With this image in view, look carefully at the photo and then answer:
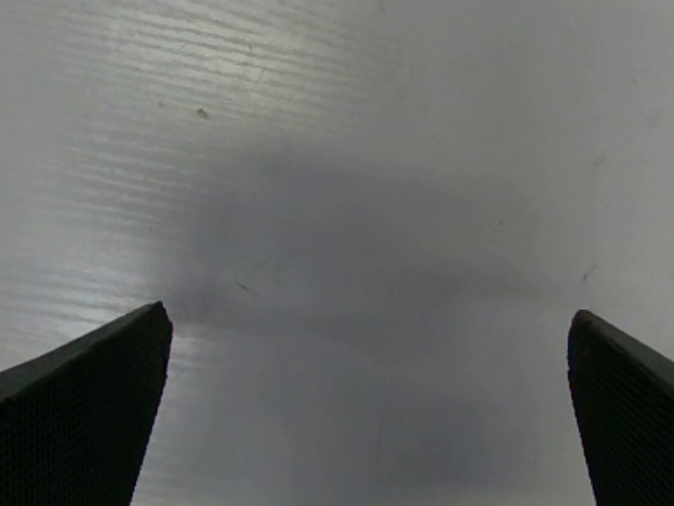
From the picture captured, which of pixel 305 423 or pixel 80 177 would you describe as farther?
pixel 305 423

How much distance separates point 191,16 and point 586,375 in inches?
6.13

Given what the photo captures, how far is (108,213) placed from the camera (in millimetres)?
219

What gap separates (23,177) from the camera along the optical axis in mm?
215

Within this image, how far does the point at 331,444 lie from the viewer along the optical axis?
0.24 m

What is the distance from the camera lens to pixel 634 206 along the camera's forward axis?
237mm

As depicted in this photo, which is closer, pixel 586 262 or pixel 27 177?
pixel 27 177

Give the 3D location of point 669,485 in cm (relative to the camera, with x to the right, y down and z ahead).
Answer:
(4.5, 3.1, 9.1)

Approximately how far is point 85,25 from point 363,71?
0.08m

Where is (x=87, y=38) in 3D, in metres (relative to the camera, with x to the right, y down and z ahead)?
(-0.074, -0.064, 0.210)

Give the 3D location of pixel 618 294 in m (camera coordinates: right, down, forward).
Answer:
(0.101, 0.015, 0.241)

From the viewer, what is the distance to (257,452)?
0.779 ft

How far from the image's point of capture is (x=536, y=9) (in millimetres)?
222

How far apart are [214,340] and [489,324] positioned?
93 millimetres

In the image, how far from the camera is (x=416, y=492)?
246 millimetres

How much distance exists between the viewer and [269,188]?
0.22 m

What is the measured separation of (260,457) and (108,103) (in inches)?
4.90

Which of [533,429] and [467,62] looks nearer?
[467,62]

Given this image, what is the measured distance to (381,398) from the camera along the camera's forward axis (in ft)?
0.78

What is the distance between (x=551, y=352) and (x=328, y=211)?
3.71 inches

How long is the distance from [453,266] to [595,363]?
11.1 cm
